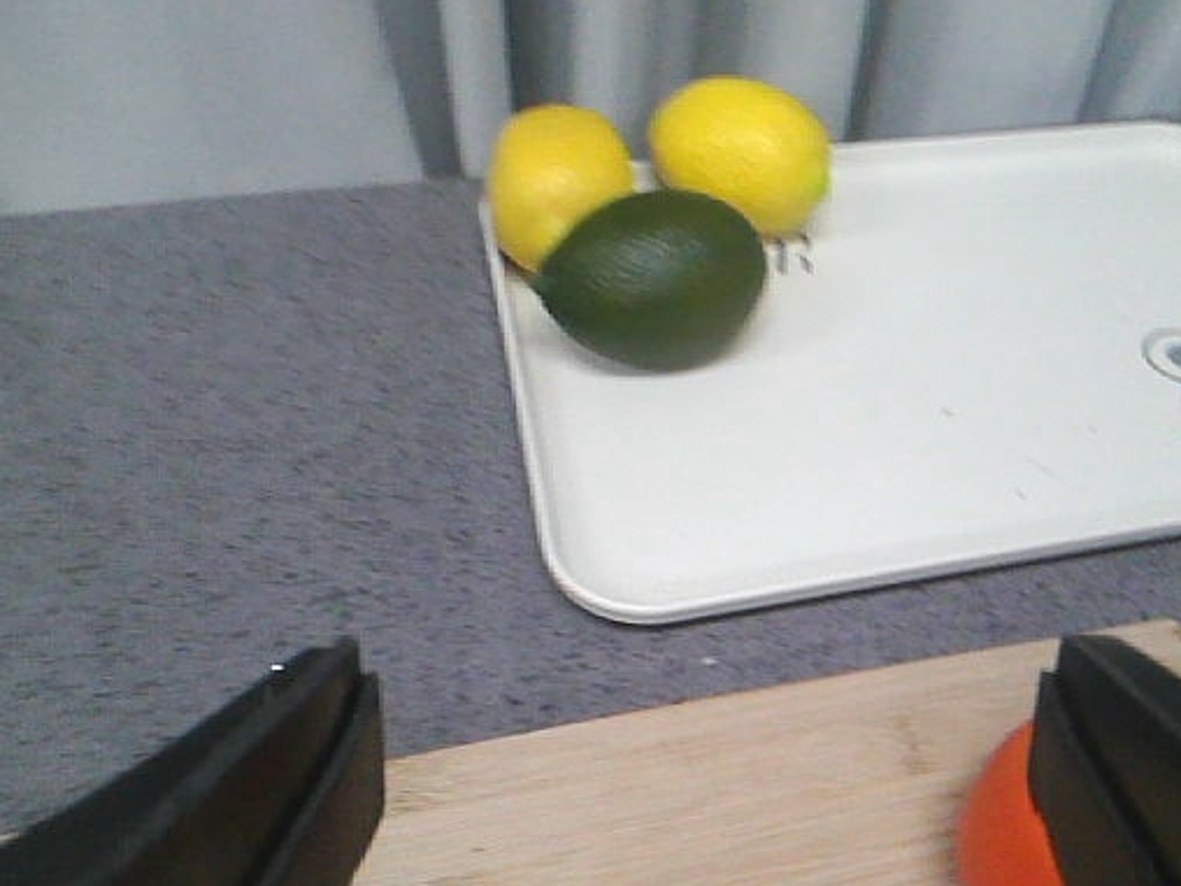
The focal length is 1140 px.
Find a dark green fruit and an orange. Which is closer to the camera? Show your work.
Dark green fruit: at (654, 280), depth ≈ 40.7 cm
Orange: at (1021, 884), depth ≈ 25.1 cm
Comparison: 25.1 < 40.7
Closer: orange
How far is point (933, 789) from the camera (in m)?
0.308
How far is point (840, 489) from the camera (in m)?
0.404
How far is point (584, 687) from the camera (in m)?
0.342
